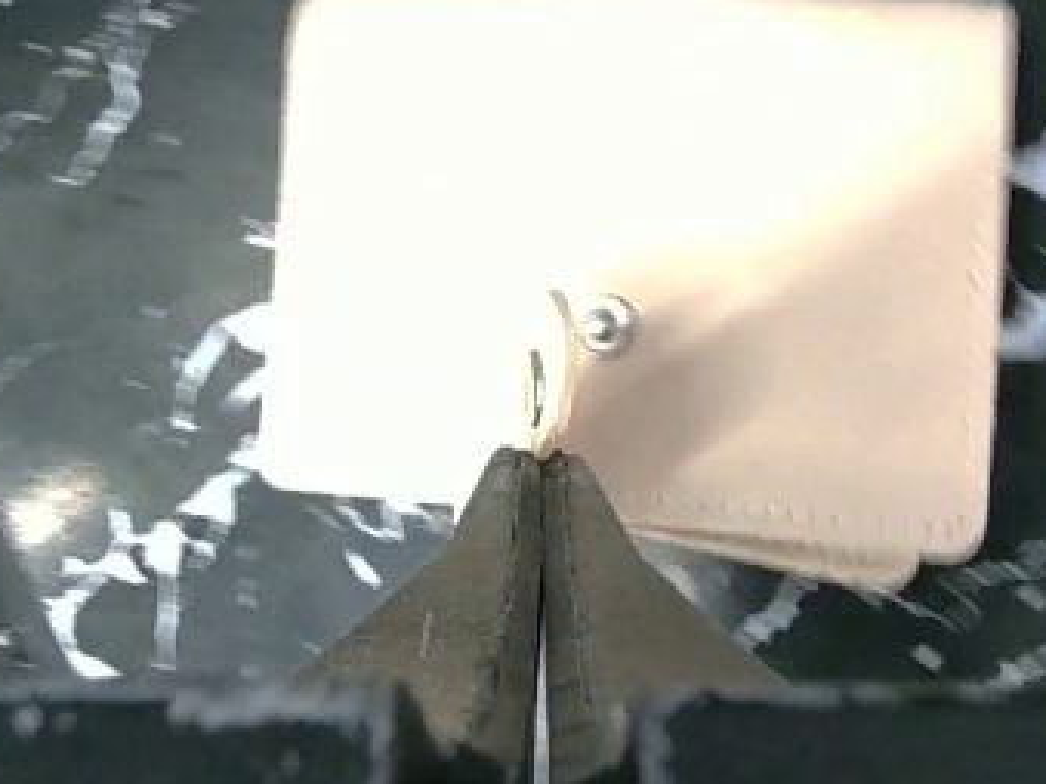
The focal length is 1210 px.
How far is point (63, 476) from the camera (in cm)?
22.4
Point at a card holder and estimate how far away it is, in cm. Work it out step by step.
Pixel: (640, 242)
Endpoints: (277, 248), (997, 297)
Apparent size = sqrt((997 - 277)^2 + (297 - 248)^2) = 722 px
True size ≈ 11.0 cm
Distance = focal length * true size / apparent size = 1210 * 11.0 / 722 = 18.4 cm
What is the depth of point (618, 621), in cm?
9.2
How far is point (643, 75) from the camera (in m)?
0.173
